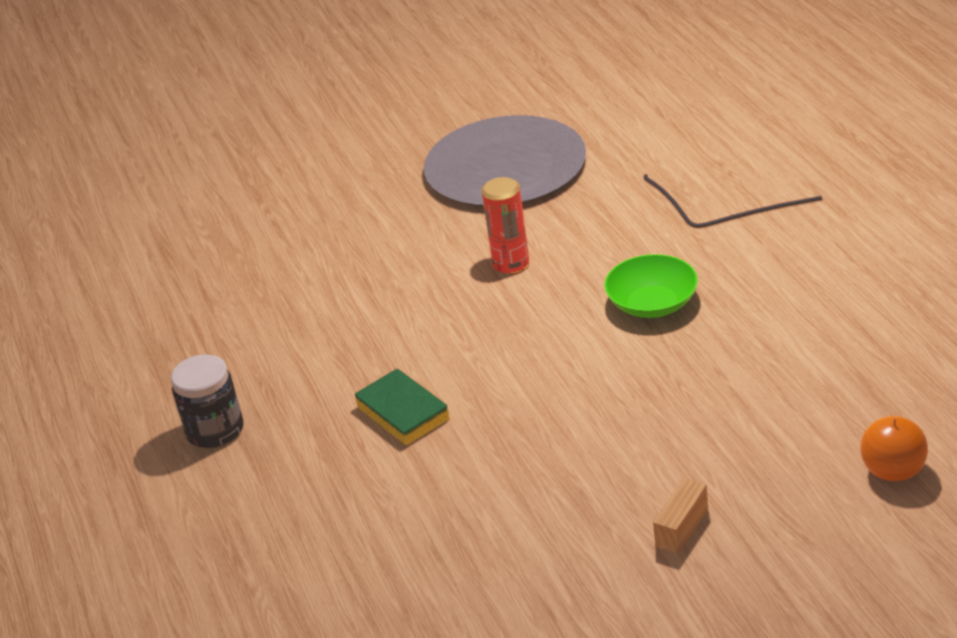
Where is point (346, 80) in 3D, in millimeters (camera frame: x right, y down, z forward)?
(-224, -406, 2936)

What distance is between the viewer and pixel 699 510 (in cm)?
199.8

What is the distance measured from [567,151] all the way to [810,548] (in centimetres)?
90.1

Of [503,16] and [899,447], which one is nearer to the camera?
[899,447]

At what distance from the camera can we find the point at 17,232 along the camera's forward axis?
8.817 feet

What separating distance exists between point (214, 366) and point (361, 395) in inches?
7.52

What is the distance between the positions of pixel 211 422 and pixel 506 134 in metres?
0.778

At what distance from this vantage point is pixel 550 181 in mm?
2589

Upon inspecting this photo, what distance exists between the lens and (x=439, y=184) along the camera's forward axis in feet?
8.580

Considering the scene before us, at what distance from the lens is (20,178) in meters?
2.815

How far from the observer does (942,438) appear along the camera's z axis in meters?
2.066

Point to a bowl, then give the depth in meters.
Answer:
(651,285), 2.369 meters

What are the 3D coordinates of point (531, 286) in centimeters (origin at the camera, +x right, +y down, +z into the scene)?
(7.4, -4.5, 240.8)

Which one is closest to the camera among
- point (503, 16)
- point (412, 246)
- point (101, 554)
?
point (101, 554)

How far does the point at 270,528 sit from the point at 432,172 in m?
0.753

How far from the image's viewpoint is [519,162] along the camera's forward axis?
2.655 m

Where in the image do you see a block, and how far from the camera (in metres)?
[680,515], 1.964 metres

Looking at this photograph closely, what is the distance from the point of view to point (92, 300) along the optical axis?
251.7cm

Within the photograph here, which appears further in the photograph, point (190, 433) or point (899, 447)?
point (190, 433)
